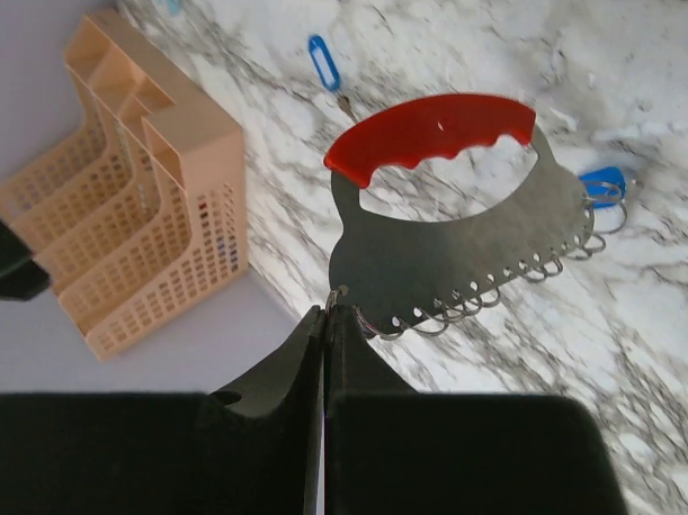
Along the camera's viewing axis, the spot at pixel <316, 150> is 46cm out.
Along the camera's viewing axis, the spot at pixel <212, 9> is 47cm out.
Along the camera's viewing axis, the spot at pixel <609, 106> is 24cm out.
Along the camera's viewing axis, the spot at pixel <70, 43> is 65cm out.
Along the camera's viewing axis, the spot at pixel <518, 286> is 35cm out.
Along the camera's viewing axis, the spot at pixel <121, 432> is 3cm out.
The depth of the spot at pixel <69, 272> is 74cm.
